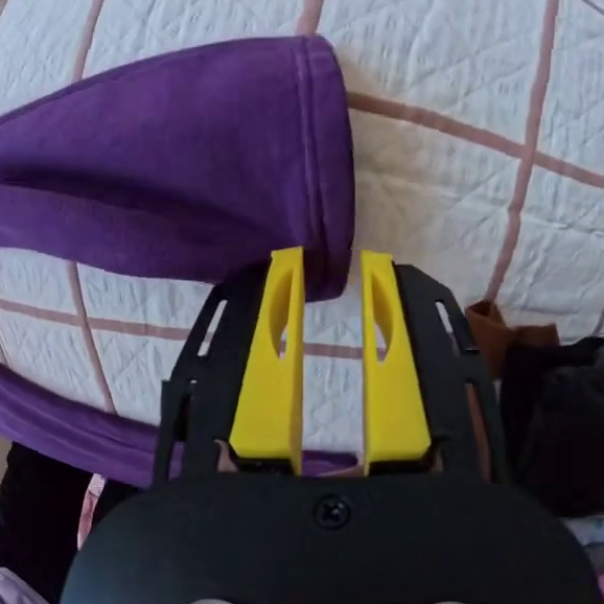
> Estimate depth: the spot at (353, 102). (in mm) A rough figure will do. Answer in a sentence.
It's about 153 mm away.
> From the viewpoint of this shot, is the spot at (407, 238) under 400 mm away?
Yes.
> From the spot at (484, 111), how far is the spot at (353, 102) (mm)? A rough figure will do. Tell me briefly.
Close to 91 mm.
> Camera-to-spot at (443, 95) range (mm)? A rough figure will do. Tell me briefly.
Looks like 146 mm.
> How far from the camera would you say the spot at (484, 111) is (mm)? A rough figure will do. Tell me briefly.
About 146 mm from the camera.
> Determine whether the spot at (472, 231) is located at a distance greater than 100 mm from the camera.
Yes.
